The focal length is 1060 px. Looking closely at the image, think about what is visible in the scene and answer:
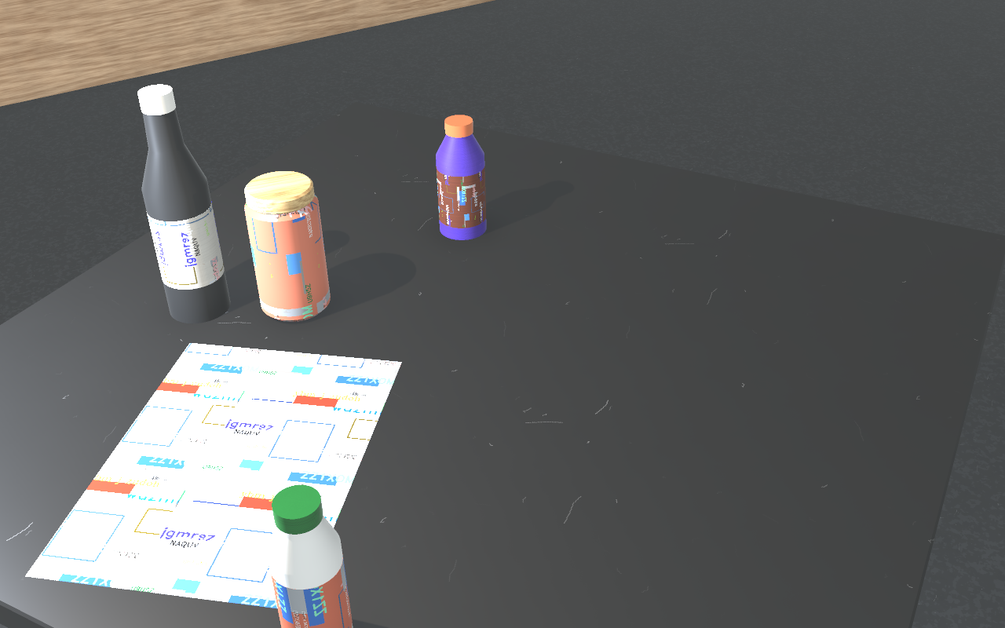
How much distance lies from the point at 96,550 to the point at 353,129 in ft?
2.513

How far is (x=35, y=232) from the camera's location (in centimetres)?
275.3

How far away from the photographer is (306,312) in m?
1.037

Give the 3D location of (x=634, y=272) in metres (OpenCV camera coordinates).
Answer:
(0.139, -0.043, 1.113)

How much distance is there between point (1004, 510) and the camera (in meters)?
1.870

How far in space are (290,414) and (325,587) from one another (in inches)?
11.09

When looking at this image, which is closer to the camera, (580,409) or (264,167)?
(580,409)

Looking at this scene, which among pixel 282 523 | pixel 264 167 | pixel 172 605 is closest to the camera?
pixel 282 523

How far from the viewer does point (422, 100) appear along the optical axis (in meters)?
3.446

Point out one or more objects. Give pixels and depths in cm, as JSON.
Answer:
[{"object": "bottle", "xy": [461, 181], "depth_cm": 113.4}]

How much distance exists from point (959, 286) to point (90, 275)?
0.906 m

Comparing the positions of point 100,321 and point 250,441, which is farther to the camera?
point 100,321

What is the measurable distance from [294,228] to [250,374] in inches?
5.53

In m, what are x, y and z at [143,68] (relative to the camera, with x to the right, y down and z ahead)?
(-1.239, -0.846, 3.649)

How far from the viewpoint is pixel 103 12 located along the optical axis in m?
3.491

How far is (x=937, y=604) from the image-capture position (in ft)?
5.574

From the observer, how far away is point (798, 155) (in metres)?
3.067

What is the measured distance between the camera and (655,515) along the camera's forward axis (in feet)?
2.686
